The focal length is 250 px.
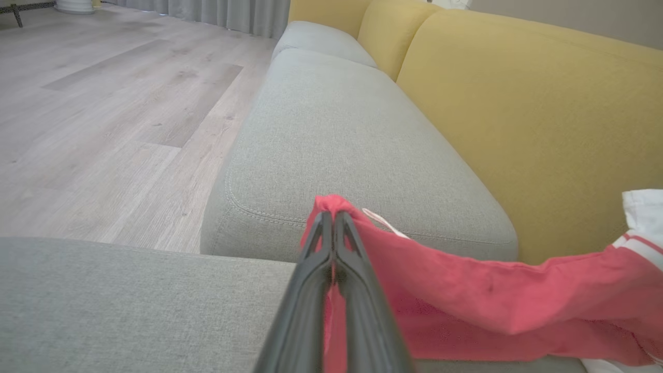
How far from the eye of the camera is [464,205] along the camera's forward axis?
0.46m

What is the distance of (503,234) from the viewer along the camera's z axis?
0.45 meters

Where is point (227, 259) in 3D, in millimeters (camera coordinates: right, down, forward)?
(-111, 65, 268)

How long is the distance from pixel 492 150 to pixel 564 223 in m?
0.24

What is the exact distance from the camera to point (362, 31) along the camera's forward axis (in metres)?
2.08

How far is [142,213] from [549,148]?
99.5 cm

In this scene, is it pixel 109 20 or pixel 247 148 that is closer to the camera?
pixel 247 148

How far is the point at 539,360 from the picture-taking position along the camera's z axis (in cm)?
24.2

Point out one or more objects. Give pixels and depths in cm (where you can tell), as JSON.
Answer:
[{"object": "red garment", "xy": [466, 295]}, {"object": "yellow backrest", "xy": [518, 104], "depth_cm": 56.5}, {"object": "grey seat cushion", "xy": [129, 300], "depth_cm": 19.4}, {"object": "wooden floor", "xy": [104, 129], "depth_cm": 94.0}]

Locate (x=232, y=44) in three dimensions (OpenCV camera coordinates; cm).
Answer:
(-93.8, -144.8, 235.3)

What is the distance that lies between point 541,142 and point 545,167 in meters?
0.06

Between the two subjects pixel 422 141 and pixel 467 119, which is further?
pixel 467 119

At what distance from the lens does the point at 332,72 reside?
0.88m

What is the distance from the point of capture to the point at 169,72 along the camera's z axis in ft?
4.92

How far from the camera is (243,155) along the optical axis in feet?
1.41

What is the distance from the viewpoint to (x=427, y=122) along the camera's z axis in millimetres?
780

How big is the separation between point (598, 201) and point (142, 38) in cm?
273.4
